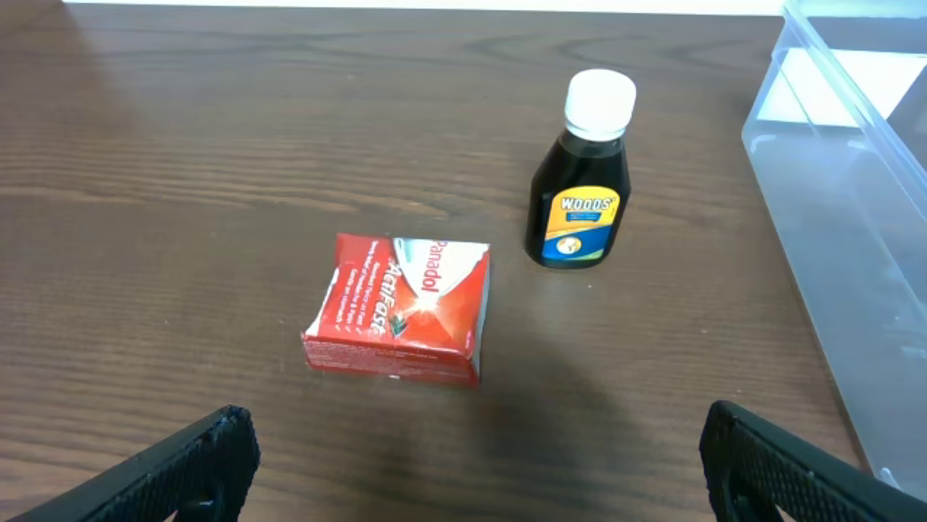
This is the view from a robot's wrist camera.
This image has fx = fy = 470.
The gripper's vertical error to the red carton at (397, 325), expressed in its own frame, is 5.1 centimeters down.
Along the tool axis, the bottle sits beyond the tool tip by 15.8 centimeters.
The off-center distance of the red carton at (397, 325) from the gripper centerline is 3.2 centimeters left.
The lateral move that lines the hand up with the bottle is 5.7 centimeters right.
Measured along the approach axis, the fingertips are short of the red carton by 11.4 centimeters.
